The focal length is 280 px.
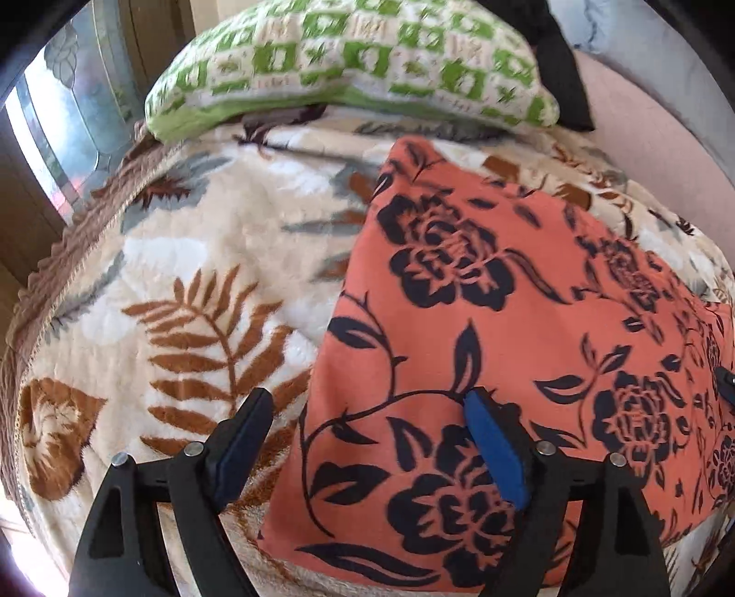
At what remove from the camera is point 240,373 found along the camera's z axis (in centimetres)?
13.5

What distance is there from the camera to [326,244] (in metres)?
0.180

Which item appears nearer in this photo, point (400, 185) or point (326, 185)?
point (400, 185)

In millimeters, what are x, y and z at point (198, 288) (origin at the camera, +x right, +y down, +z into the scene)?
(-110, -18, 162)

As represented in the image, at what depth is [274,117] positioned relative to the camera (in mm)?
258

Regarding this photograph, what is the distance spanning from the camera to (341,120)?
0.261 metres

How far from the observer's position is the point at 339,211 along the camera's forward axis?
0.195 metres

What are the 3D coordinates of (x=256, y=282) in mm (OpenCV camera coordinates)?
(-67, -20, 163)

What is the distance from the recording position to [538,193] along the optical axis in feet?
0.590

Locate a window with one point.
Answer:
(69, 115)

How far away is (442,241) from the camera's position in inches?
5.68

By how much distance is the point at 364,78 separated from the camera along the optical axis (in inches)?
8.17

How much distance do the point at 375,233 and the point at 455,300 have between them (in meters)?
0.053

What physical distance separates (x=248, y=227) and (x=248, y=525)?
190 mm

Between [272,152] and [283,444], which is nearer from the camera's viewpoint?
[283,444]

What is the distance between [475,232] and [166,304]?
0.203 meters

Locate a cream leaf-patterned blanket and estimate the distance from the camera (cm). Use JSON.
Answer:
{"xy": [184, 276], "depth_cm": 16.9}

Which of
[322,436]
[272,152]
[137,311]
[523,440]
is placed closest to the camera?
[523,440]

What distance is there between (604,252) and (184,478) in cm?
28.0
